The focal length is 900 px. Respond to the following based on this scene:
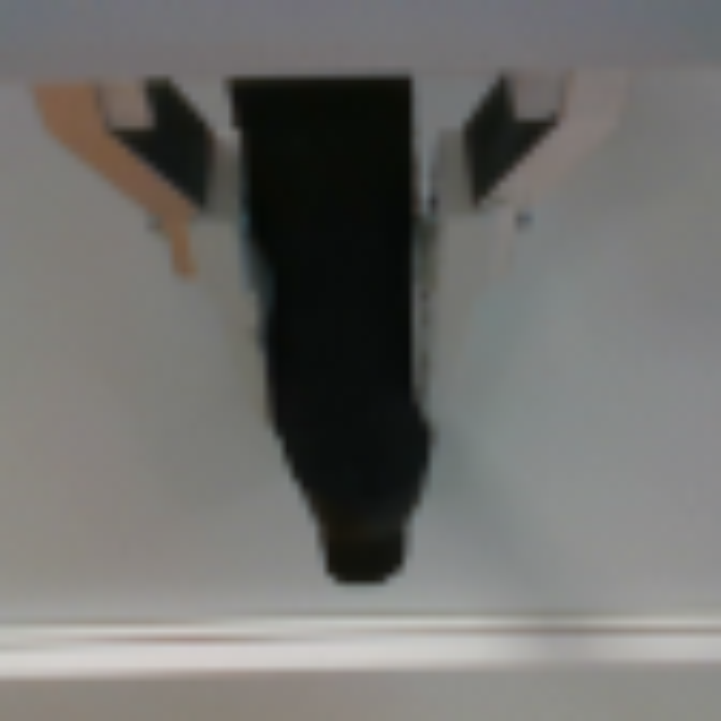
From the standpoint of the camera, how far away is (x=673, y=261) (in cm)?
34.6

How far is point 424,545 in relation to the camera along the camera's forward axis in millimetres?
433

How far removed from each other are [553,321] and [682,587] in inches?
6.84

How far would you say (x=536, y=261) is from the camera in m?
0.34

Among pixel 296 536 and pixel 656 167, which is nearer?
pixel 656 167

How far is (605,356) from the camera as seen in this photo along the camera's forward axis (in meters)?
0.37

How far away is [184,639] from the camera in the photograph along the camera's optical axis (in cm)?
46.4

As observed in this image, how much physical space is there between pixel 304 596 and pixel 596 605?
0.15 meters

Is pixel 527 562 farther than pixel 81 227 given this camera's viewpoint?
Yes

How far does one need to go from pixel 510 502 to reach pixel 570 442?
0.04 metres

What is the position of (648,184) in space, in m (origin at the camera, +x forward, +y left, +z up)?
(0.329, -0.101, 0.064)

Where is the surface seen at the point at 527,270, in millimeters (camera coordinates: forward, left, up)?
(347, -61, 35)

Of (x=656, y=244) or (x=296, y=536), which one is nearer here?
(x=656, y=244)

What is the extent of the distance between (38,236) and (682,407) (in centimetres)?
27.1

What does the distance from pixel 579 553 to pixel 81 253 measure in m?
0.27

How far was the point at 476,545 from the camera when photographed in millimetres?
433

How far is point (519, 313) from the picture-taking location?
0.36 metres

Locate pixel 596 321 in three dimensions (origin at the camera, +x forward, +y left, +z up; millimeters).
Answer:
(361, -91, 16)

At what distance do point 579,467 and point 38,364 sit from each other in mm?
238

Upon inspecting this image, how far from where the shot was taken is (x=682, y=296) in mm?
354

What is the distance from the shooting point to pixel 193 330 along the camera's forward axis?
37.6 cm
